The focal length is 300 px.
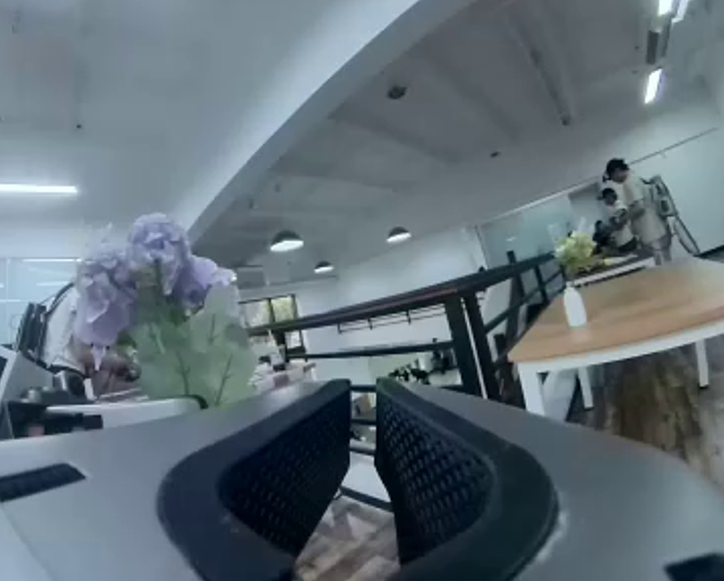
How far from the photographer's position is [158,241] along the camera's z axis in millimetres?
199

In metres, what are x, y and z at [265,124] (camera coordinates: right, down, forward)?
(-0.634, -1.058, 1.738)

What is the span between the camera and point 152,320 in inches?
8.59

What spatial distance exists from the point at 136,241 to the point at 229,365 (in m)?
0.115

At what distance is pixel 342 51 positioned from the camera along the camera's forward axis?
1.221 metres

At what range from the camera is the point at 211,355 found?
0.688 feet

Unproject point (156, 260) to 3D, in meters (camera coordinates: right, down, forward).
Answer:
(-0.153, -0.018, 0.203)

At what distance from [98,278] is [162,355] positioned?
0.267ft

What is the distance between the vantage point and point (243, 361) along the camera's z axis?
8.33 inches

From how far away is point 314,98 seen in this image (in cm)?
142.6

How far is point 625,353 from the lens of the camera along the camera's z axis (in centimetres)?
65.6

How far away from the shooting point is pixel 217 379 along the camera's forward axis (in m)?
0.206

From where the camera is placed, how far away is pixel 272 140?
174.4 centimetres

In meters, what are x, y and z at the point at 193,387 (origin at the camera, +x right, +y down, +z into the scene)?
(-0.122, 0.074, 0.209)

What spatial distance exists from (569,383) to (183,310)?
2.345 meters

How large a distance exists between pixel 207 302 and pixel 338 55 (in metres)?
1.550
